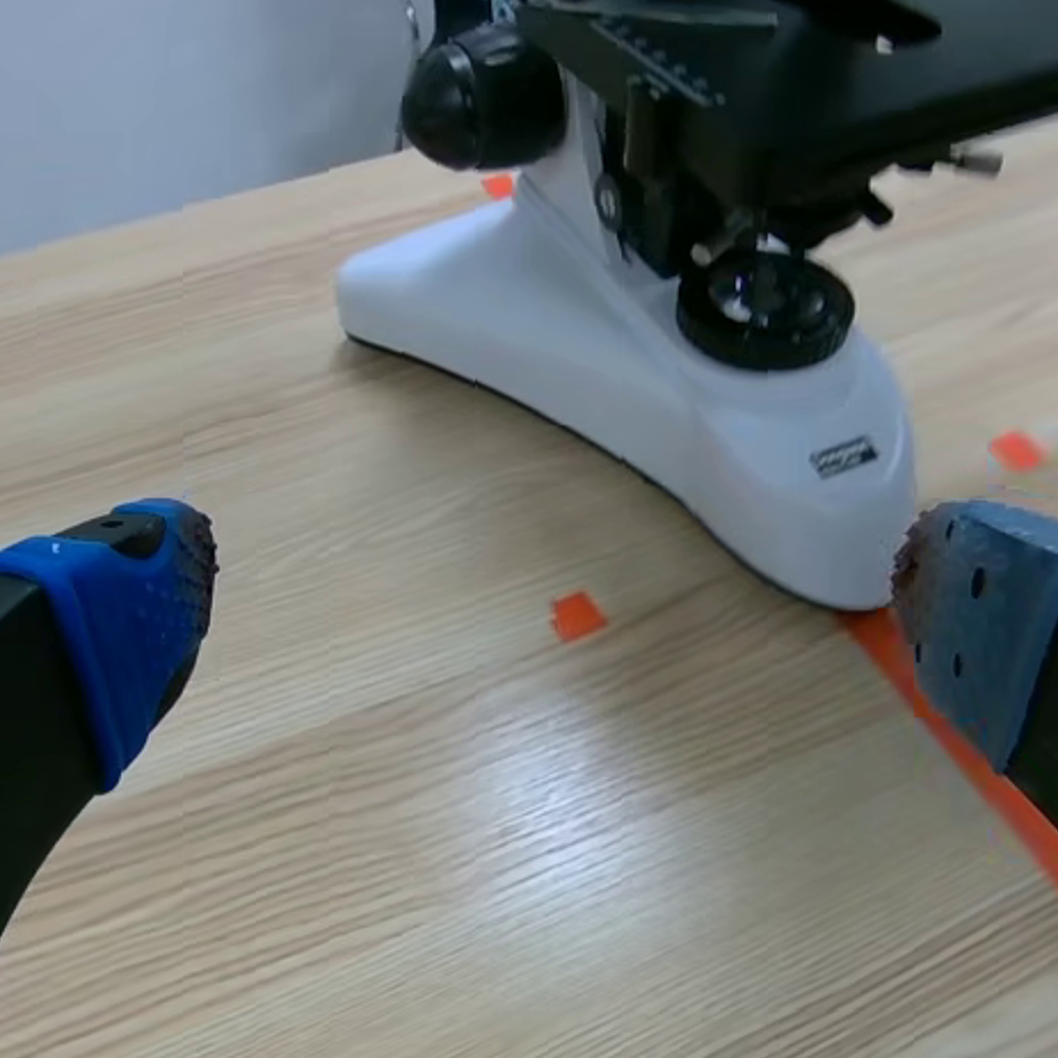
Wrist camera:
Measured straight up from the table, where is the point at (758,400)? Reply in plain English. It's 2.6 inches up.
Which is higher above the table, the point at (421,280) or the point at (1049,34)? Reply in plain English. It's the point at (1049,34).
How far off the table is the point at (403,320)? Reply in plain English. It's 1.3 inches up.
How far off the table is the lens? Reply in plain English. It's 11.3 inches up.
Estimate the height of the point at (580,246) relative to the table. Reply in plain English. Its height is 3.0 inches.
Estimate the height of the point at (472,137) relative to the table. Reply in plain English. Its height is 4.8 inches.
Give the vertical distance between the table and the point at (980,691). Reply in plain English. It's 7.8 inches up.
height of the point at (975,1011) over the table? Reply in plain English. Its height is 0.0 inches.
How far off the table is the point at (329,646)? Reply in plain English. It's 0.0 inches up.
